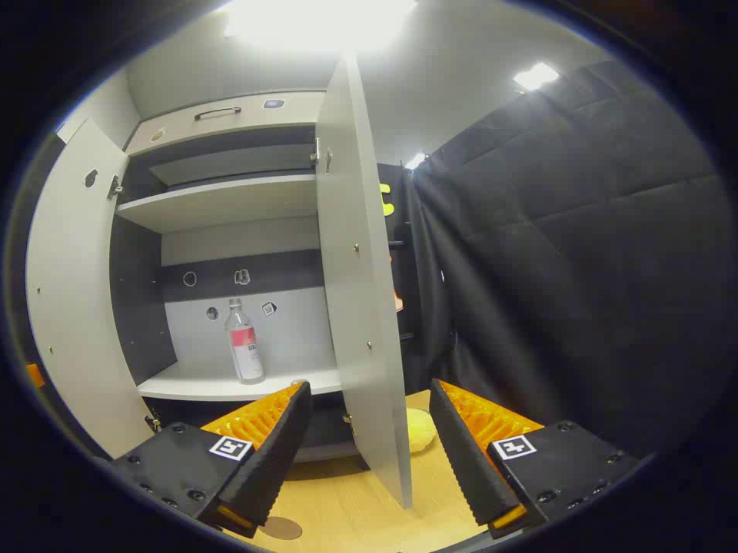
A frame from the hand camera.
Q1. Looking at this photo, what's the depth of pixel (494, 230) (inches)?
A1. The depth is 26.0 inches.

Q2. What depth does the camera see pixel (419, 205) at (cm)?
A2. Close to 104.2 centimeters.

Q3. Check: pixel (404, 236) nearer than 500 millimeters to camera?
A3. no

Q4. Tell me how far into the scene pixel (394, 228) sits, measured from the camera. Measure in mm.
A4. That's 1062 millimeters.

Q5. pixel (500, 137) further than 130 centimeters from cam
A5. no

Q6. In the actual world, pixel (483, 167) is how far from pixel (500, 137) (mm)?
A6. Roughly 138 millimeters in a straight line.

